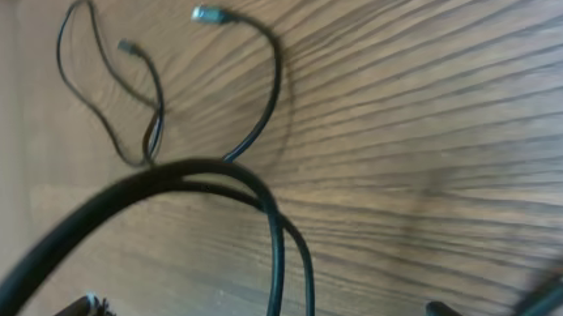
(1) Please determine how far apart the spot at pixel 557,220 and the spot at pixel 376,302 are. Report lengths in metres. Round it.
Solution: 0.10 metres
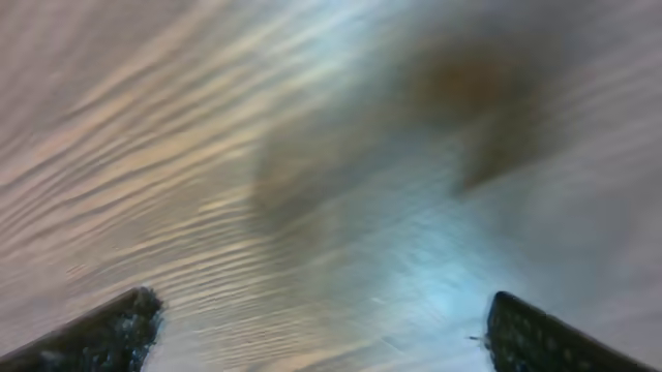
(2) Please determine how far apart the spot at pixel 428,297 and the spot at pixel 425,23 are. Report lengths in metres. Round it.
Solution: 0.11 metres
